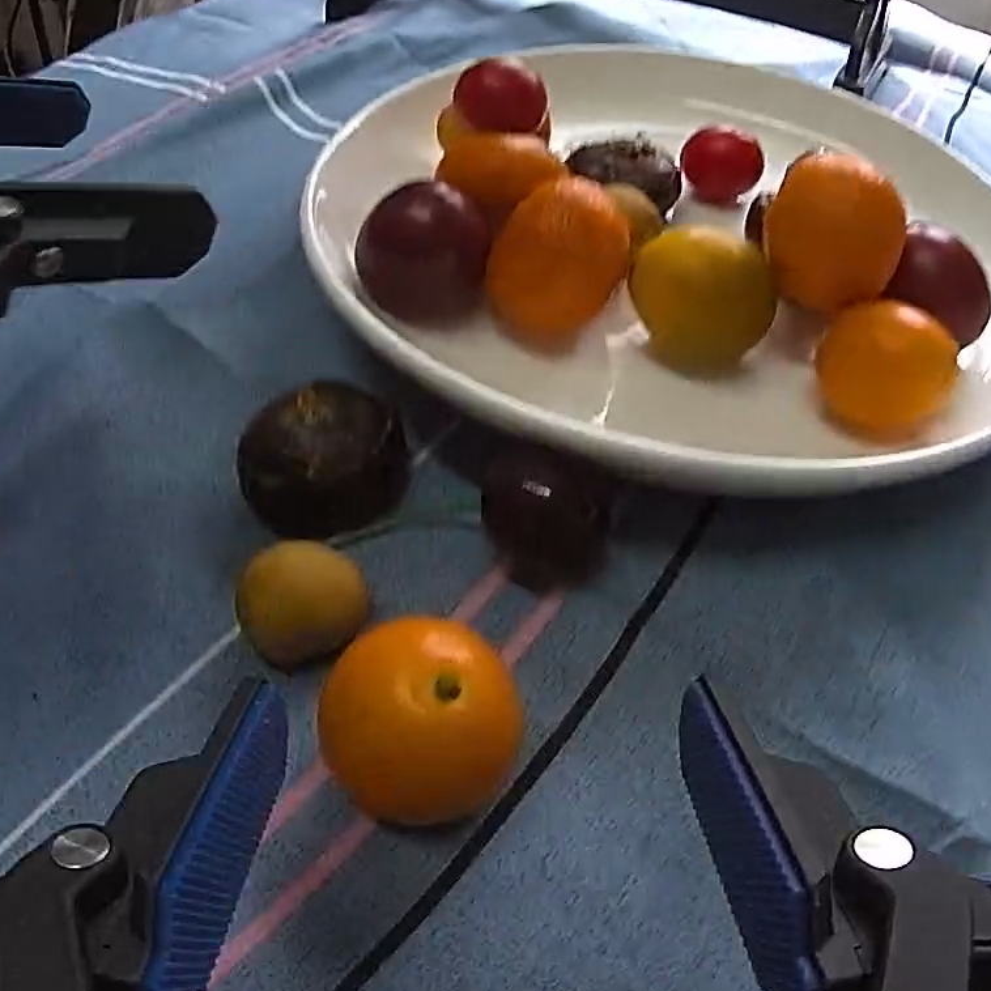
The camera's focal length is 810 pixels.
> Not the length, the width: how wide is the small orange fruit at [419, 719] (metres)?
About 0.035 metres across.
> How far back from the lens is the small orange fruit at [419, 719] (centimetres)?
Depth: 12.7 centimetres.
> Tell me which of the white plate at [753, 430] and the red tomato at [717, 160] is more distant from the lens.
The red tomato, it's more distant.
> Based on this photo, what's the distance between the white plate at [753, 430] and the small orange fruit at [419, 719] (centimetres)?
I'd say 12.3 centimetres.
